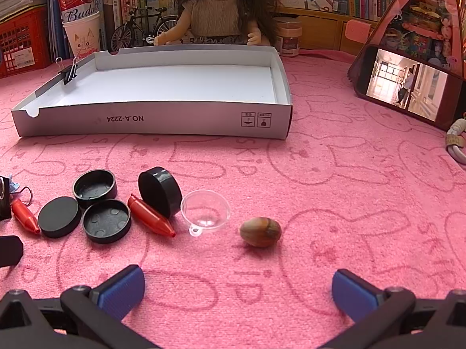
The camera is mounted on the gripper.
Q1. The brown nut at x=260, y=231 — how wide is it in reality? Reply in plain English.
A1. I'd put it at 1.0 inches.

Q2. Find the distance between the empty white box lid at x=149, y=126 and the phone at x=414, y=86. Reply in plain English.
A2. The distance is about 13.2 inches.

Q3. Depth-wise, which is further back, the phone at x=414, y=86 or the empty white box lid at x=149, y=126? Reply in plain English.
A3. I think the phone.

